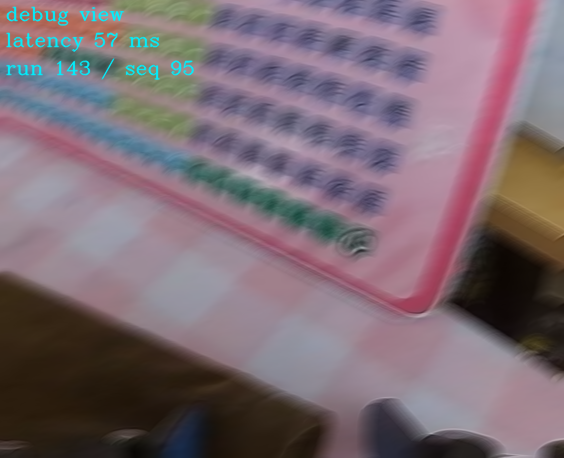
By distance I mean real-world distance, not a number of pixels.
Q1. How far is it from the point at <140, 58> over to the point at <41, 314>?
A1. 0.113 m.

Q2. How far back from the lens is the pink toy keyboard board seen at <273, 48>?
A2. 0.181 m.

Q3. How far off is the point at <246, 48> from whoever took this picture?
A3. 0.186 m.

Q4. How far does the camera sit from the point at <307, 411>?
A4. 0.150 m.

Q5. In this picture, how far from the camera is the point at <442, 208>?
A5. 0.163 m.

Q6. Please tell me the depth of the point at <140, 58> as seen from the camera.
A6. 0.215 m.

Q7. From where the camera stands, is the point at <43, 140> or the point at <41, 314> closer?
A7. The point at <41, 314>.

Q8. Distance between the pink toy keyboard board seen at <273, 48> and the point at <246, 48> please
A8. 0.011 m.

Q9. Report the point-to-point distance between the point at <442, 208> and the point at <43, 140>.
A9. 0.211 m.

